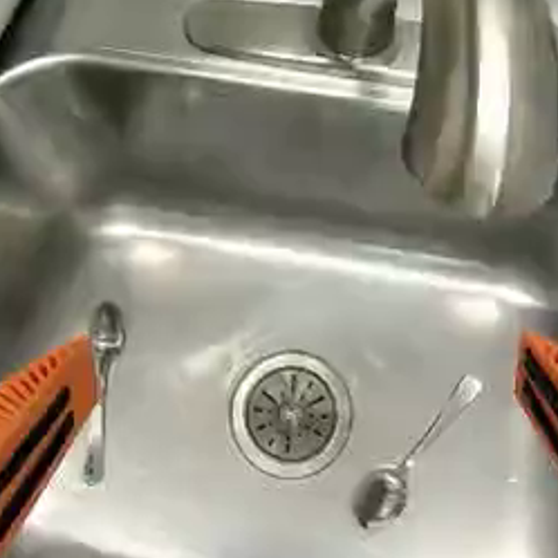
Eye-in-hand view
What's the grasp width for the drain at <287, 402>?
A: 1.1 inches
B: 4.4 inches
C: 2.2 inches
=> B
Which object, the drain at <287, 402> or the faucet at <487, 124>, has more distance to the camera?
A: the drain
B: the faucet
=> A
